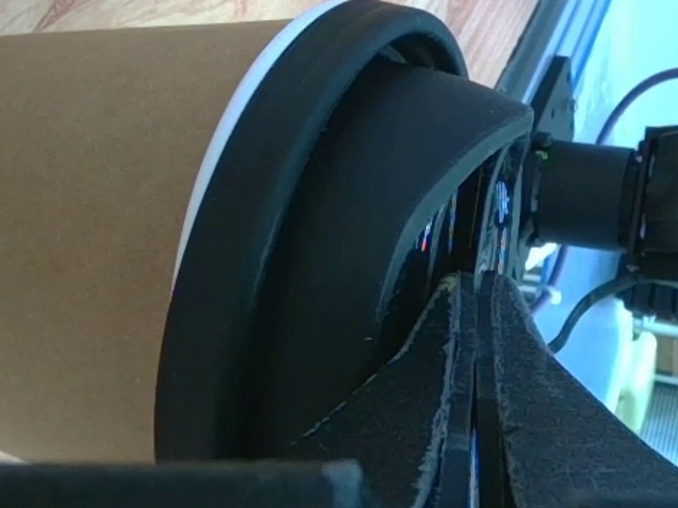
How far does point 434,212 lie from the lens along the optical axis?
11.7 centimetres

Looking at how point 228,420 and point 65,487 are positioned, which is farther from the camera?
point 228,420

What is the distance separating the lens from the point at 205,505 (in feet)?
0.112

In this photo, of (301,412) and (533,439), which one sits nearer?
(533,439)

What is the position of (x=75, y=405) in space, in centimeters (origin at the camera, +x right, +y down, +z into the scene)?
(-3.3, 1.9, 12.7)

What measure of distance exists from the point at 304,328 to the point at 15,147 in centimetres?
5.1

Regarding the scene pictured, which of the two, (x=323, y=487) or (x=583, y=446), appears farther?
(x=583, y=446)

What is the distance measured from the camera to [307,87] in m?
0.117

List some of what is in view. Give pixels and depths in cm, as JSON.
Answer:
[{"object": "snap-on black lid", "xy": [269, 225], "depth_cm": 11.1}]

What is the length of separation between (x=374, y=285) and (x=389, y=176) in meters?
0.015

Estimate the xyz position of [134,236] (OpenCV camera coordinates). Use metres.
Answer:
(-0.024, -0.002, 0.118)

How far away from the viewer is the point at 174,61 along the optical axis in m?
0.132

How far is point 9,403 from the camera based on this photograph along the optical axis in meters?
0.136

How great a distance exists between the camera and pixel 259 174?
11.2 cm

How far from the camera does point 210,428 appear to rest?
11.2 cm

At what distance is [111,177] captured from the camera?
123 mm

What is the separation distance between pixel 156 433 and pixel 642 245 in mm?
425

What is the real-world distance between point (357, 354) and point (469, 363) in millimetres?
14
